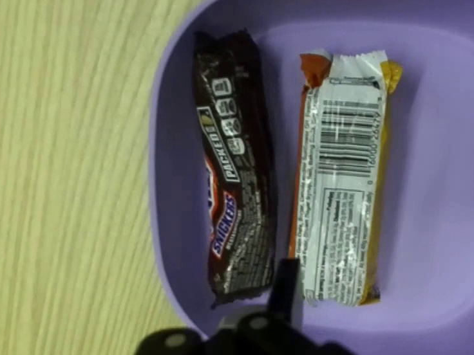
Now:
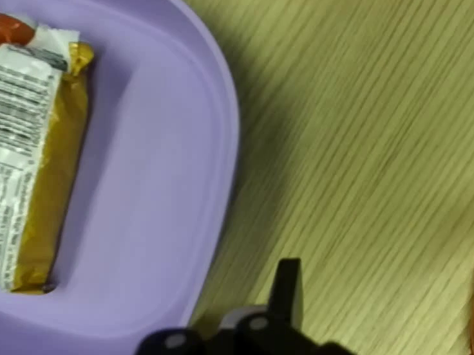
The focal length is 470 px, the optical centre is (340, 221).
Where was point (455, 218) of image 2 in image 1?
out of view
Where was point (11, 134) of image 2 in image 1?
[350, 160]
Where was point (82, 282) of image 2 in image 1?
[398, 284]
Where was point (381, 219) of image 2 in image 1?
out of view
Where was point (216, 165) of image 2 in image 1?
out of view
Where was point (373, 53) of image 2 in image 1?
out of view
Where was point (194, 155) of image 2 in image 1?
out of view
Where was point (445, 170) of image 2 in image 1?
out of view
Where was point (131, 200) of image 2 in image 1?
[433, 198]
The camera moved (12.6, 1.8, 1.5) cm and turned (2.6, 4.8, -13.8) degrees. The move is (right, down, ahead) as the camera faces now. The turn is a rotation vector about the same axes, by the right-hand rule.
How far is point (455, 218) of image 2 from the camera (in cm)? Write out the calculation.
In image 1: out of view, so can't triangulate
Estimated depth ≈ 21.6 cm
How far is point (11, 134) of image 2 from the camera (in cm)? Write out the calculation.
In image 1: (350, 160)
Lens distortion: small
Without the rotation = (350, 160) rotated by (-2.6, -4.8, 13.8) degrees = (323, 181)
Disparity in x = 323 - 11 = 312 px
Pixels from centre = 323 - 340 = -17 px
Depth = (focal length · move right - pixels from centre · move ahead) / disparity = (470 · 12.6 - (-17) · 1.5) / 312 = (5922 - (-25.5)) / 312 = 5947.5 / 312 = 19.1 cm
